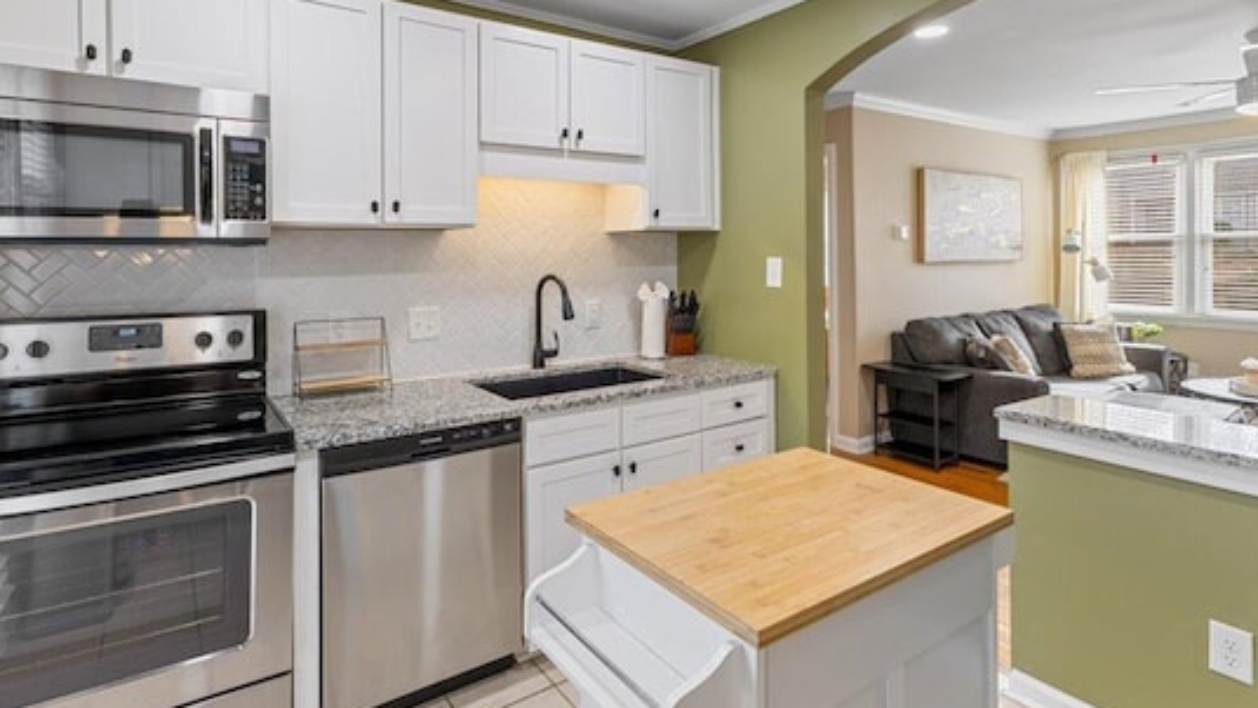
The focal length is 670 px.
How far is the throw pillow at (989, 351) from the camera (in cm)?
469.5
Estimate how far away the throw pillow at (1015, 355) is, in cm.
475.4
